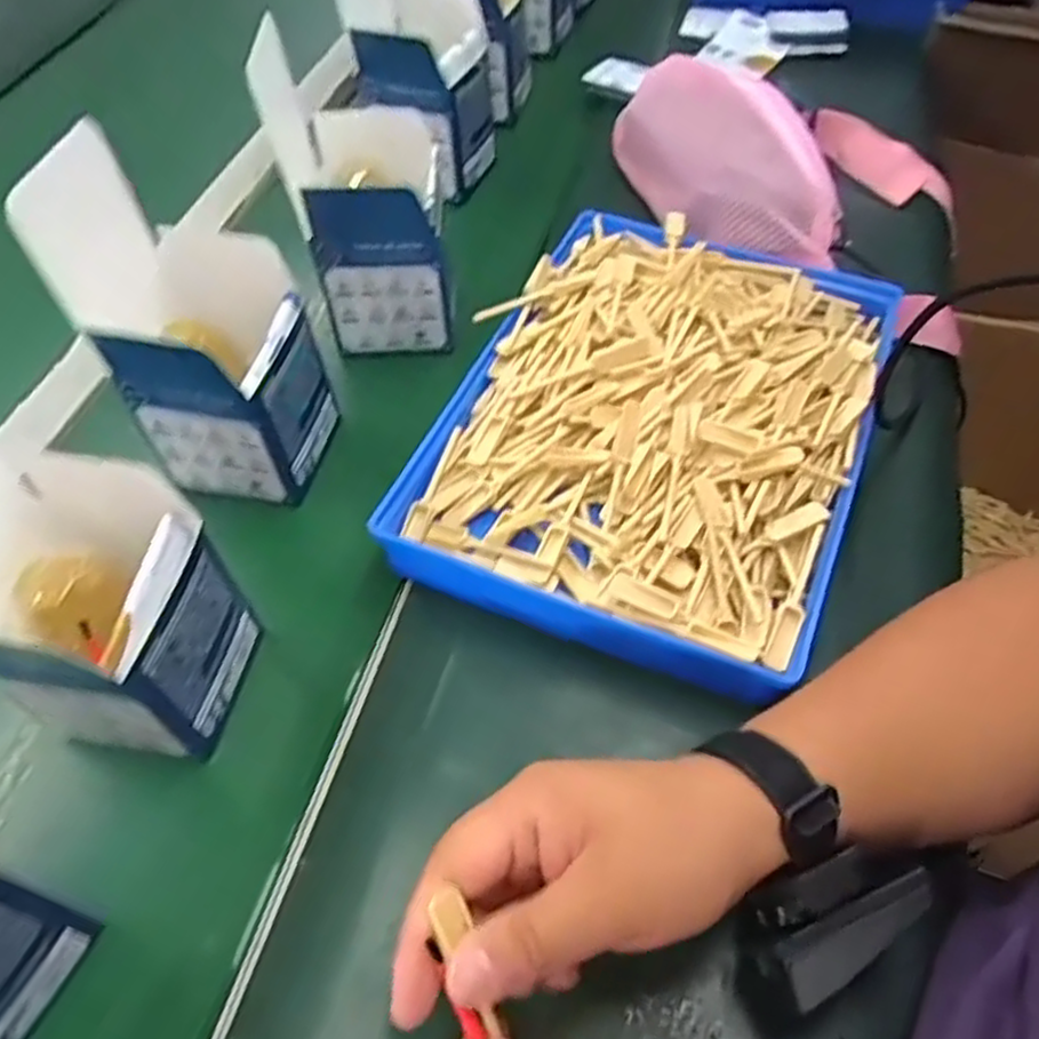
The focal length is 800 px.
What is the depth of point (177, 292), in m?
0.39
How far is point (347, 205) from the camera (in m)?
0.47
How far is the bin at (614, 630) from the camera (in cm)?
48.3
